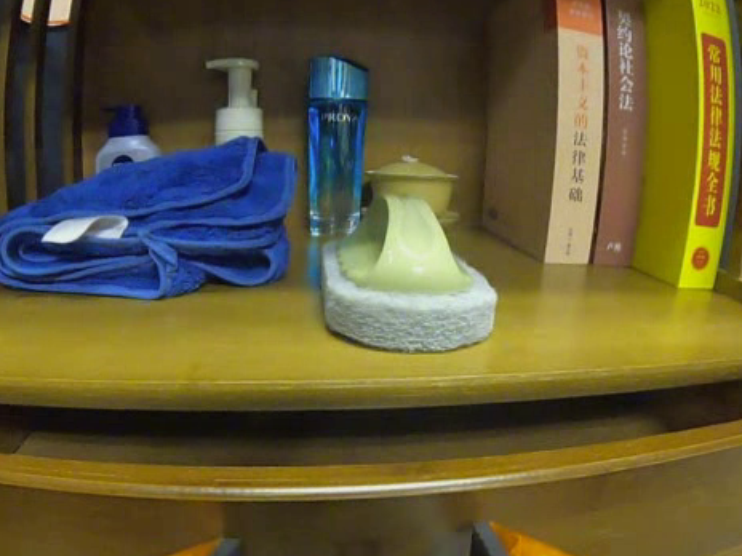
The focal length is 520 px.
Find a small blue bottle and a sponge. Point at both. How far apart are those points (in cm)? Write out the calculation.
Small blue bottle: at (333, 72), depth ≈ 39.7 cm
Sponge: at (397, 320), depth ≈ 21.0 cm
Offset in the image plane ≈ 25.4 cm
Depth offset = 39.7 − 21.0 = 18.7 cm
Straight-line distance = √(offset in the image plane² + depth offset²) = √(25.4² + 18.7²) = 31.5 cm
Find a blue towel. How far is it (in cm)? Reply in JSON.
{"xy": [205, 197], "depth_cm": 28.5}
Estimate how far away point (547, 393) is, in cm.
19.6
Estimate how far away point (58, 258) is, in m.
0.273
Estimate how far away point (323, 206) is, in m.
0.465
